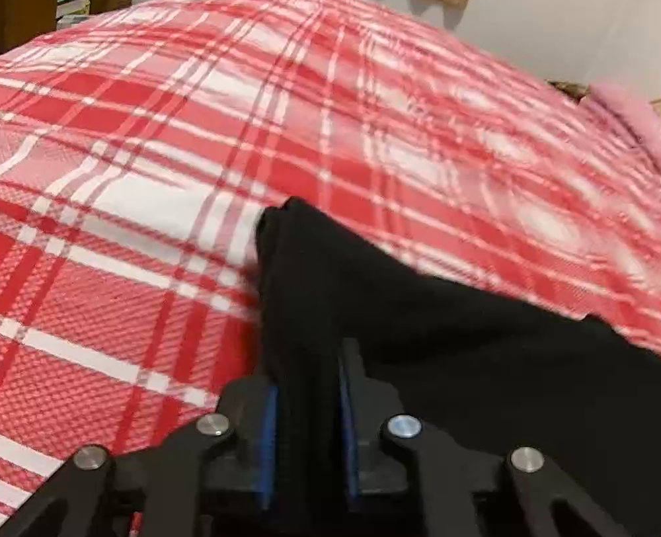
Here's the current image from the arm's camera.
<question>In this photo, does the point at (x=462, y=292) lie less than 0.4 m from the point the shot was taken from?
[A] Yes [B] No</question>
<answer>[A]</answer>
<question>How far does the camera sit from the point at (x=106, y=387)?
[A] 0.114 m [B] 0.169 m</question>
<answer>[A]</answer>
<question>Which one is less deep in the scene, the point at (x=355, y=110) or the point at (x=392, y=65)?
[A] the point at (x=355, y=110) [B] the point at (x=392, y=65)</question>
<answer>[A]</answer>
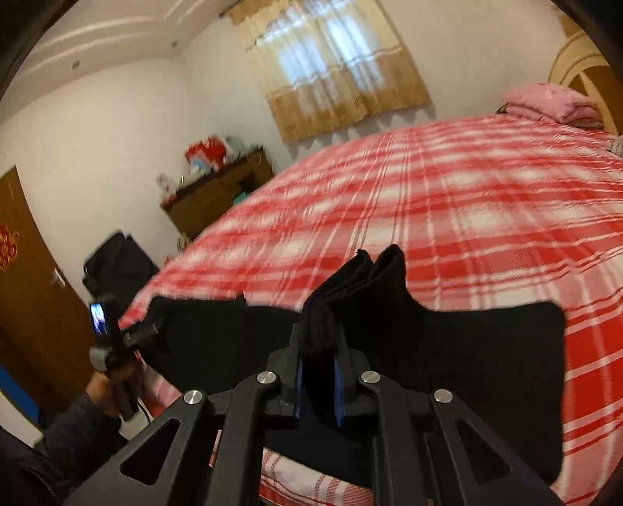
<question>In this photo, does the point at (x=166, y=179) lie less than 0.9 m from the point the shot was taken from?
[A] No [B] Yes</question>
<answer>[A]</answer>
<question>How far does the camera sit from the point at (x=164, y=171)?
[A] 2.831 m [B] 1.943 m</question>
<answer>[B]</answer>
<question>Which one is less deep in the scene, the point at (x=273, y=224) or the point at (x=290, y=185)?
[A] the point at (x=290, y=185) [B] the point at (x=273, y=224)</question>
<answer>[B]</answer>
